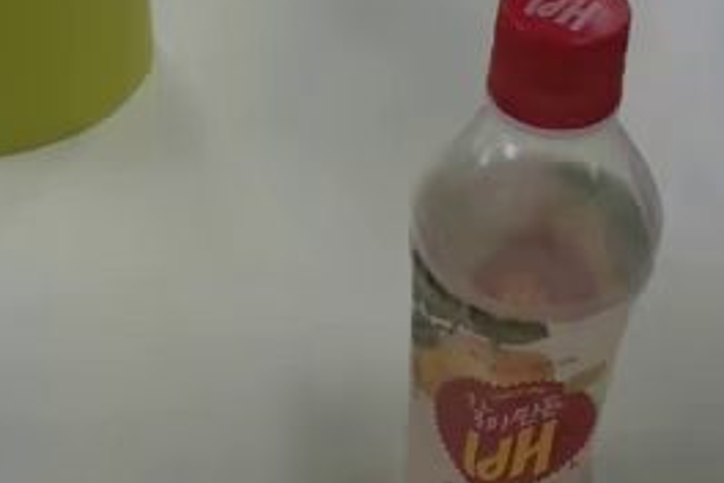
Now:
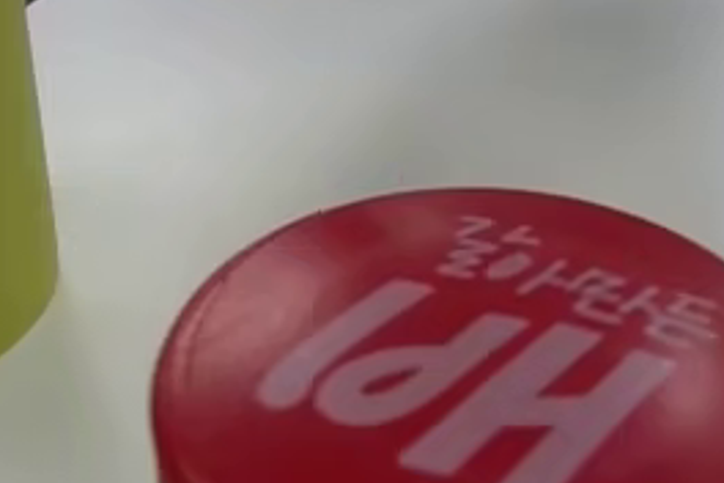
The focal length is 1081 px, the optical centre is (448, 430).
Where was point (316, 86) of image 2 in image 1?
out of view
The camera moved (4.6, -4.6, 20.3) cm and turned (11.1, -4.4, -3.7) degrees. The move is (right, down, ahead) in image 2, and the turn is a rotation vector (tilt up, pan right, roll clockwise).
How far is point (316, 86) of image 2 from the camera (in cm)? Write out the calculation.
Same point in image 1: out of view, so can't triangulate
Depth ~ 54.3 cm
